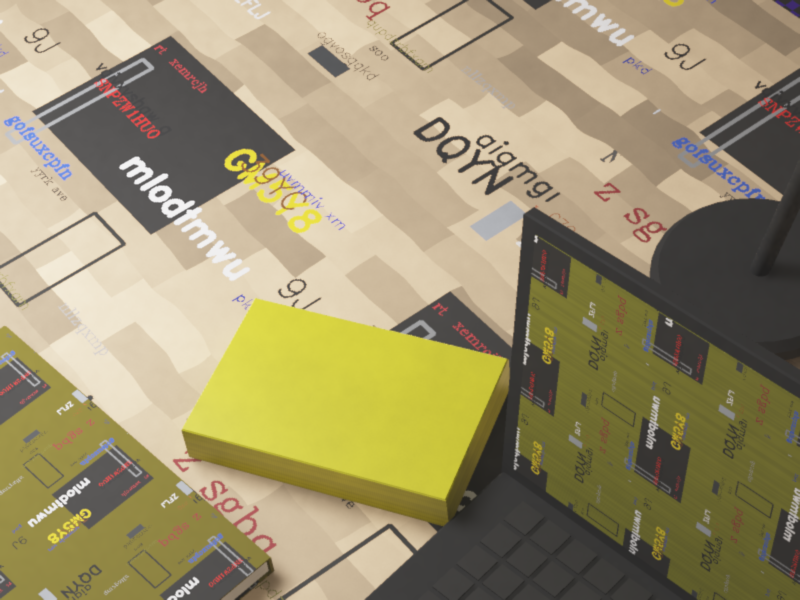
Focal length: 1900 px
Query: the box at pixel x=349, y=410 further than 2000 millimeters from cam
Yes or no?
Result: No
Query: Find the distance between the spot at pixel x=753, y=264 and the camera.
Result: 1132 millimeters
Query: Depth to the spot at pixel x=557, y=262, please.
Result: 937 millimeters
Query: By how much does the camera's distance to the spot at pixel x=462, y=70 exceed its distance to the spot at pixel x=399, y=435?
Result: 235 millimeters
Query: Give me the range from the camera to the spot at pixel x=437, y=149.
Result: 1255 millimeters
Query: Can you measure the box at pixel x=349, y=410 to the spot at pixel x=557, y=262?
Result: 199 millimeters
